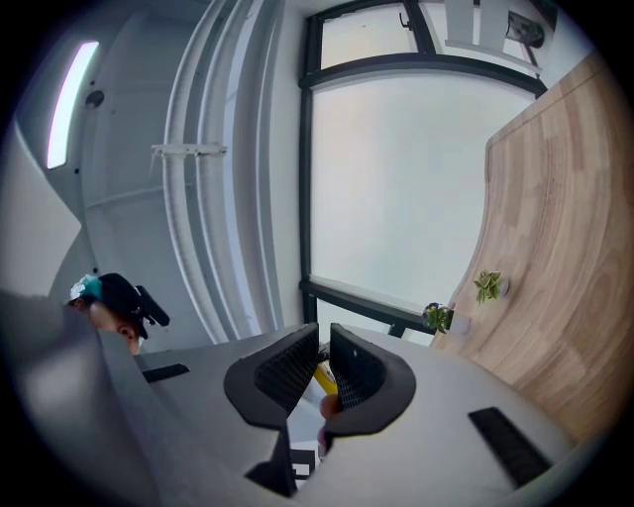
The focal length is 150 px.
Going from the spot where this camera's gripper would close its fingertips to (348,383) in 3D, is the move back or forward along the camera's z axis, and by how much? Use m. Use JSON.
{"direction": "back", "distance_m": 0.032}

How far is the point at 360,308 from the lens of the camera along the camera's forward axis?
1071 millimetres

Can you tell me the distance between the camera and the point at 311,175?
1.051m

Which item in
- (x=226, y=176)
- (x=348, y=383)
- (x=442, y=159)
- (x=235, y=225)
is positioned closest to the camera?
(x=348, y=383)

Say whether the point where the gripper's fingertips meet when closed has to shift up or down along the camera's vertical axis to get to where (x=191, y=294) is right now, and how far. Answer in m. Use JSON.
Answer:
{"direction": "down", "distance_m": 0.202}

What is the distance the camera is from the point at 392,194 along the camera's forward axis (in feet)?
2.695

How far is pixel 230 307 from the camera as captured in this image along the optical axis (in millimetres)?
965

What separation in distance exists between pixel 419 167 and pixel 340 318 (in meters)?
1.293

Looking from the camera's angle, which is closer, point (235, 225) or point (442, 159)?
point (442, 159)

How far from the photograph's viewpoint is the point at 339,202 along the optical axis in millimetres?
1012

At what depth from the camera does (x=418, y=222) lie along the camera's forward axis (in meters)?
0.795

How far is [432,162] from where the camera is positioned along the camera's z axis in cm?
64.9

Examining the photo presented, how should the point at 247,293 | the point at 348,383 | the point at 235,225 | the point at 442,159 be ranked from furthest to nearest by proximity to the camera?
the point at 247,293 > the point at 235,225 > the point at 442,159 > the point at 348,383

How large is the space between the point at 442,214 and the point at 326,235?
79.2 cm

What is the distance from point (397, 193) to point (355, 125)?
525 mm

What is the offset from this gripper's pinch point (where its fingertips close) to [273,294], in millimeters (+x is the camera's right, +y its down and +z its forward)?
(-408, 290, 1061)

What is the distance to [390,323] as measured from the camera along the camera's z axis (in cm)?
97.5

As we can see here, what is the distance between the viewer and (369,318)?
1135 mm

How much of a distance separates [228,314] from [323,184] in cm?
120.9

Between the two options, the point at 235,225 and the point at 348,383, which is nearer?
the point at 348,383

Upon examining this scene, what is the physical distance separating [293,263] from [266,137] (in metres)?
0.921

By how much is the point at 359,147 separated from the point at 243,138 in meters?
0.771

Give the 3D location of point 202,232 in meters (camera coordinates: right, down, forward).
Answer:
(-0.733, -0.125, 0.749)

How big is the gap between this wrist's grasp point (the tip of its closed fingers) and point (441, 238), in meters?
0.957

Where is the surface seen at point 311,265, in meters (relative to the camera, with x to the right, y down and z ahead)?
(-0.115, 0.116, 1.323)

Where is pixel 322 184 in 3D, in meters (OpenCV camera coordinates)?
(-0.015, -0.498, 1.033)
